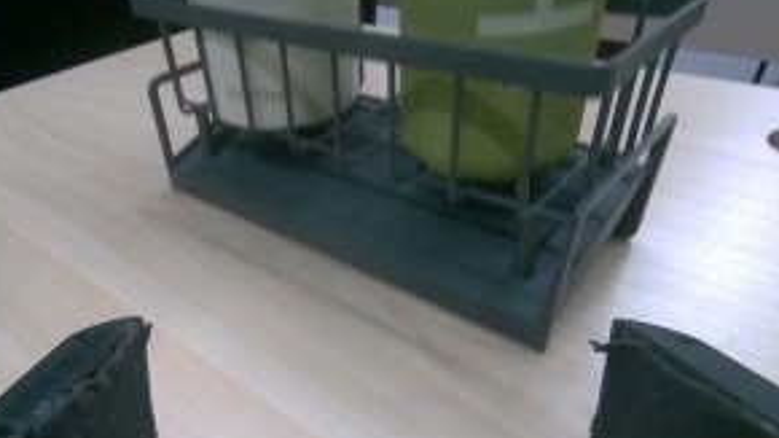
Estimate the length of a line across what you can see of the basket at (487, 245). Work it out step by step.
Physical size ~ 24.6 cm
Opposite edges: (166, 165), (658, 168)
Size in the image = sqrt((658 - 166)**2 + (168 - 165)**2) = 492 px
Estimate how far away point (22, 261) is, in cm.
29.6
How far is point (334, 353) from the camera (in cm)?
22.7
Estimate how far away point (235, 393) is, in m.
0.215
